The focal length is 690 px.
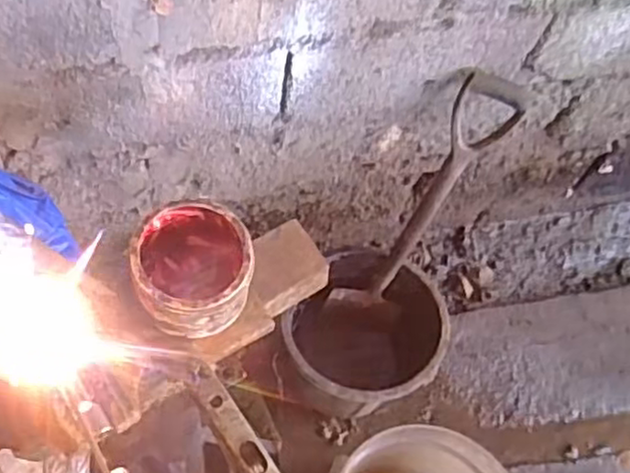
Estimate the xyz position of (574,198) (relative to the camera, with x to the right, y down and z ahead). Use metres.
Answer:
(0.624, -0.090, 1.848)

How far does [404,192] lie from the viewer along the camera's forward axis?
160.6 cm

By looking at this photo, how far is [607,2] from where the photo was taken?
117.7 cm

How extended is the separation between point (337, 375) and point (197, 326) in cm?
91.9

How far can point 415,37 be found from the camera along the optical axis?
3.679 feet

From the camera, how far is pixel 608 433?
5.262 feet

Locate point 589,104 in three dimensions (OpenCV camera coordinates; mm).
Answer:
(520, -255, 1470)

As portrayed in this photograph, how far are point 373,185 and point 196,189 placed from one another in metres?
0.400

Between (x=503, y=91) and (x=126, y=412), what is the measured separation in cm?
89.6

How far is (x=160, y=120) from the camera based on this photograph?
113.2cm

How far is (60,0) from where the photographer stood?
0.854 metres

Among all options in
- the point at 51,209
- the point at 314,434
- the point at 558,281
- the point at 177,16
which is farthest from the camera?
the point at 558,281

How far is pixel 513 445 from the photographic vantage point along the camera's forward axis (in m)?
1.569

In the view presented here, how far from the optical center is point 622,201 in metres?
1.942

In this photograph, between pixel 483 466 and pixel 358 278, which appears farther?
pixel 358 278

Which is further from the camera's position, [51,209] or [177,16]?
[51,209]

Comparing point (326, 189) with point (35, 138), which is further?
point (326, 189)

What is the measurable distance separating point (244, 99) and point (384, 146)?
369 mm

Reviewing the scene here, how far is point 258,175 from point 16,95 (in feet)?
1.714

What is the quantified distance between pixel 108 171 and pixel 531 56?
2.469ft

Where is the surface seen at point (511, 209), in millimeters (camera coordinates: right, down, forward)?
(473, -64, 1831)

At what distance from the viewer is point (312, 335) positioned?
1.458 metres

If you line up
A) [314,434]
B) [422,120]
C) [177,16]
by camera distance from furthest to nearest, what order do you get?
1. [314,434]
2. [422,120]
3. [177,16]
